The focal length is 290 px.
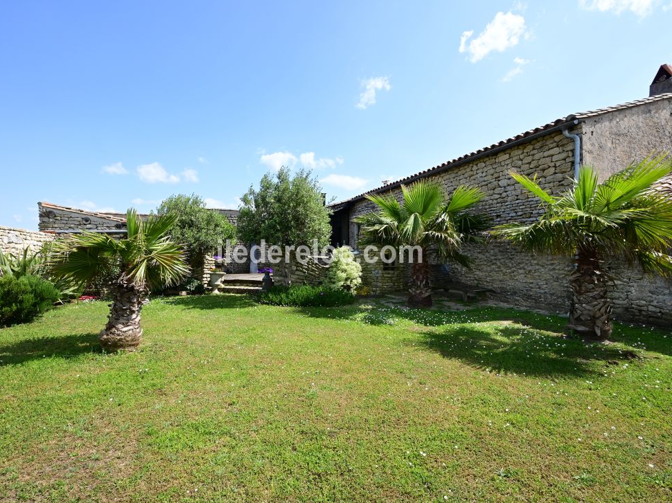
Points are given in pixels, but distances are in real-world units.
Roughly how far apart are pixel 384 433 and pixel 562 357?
394 centimetres

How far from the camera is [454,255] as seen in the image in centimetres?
957

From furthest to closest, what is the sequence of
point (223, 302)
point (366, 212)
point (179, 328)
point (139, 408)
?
point (366, 212), point (223, 302), point (179, 328), point (139, 408)

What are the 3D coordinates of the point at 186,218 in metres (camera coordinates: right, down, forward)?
(-6.22, -1.37, 11.86)

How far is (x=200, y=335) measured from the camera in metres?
6.24

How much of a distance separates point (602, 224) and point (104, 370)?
8.54 meters

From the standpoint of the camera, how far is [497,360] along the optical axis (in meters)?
5.05

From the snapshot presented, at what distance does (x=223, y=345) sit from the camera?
5627mm

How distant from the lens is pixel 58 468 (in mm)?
2366

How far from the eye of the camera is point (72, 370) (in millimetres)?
4206

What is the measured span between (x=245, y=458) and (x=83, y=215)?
17087mm

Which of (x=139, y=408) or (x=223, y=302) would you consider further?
(x=223, y=302)

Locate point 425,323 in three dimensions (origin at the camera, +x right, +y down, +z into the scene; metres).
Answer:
(2.24, 1.81, 7.60)

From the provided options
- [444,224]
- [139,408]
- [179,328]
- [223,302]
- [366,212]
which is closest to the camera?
[139,408]

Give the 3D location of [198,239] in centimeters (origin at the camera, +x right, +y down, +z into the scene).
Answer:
(-572, -51, 1192)

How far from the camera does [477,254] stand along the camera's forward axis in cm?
1109

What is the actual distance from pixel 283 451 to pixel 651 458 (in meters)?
3.33

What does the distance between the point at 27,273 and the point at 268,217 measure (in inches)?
279

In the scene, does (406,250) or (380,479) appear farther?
(406,250)

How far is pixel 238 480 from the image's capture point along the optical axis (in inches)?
91.9

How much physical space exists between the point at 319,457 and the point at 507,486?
1523 millimetres

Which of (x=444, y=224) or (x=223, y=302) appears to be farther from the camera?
(x=223, y=302)

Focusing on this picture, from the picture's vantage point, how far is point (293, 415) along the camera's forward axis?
325cm
